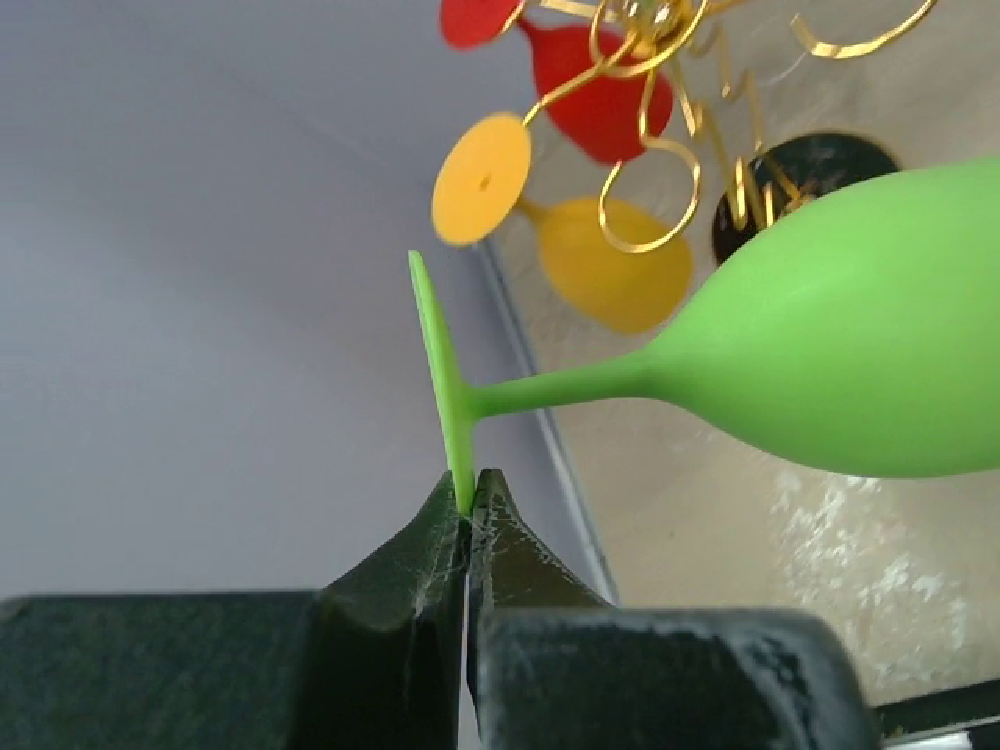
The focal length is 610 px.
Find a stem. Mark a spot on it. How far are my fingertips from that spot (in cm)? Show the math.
Where the fingertips would meet: pixel (474, 482), depth ≈ 14.8 cm
Stem: pixel (622, 375), depth ≈ 15.0 cm
Forward = object depth − fingertip depth = 15.0 − 14.8 = 0.2 cm
Right of the fingertips ≈ 3.6 cm
Down from the fingertips ≈ -2.6 cm
Distance = √(forward² + right² + down²) = √(0.2² + 3.6² + (-2.6)²) = 4.4 cm
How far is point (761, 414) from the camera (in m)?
0.15
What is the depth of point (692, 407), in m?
0.15
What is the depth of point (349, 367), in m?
0.54
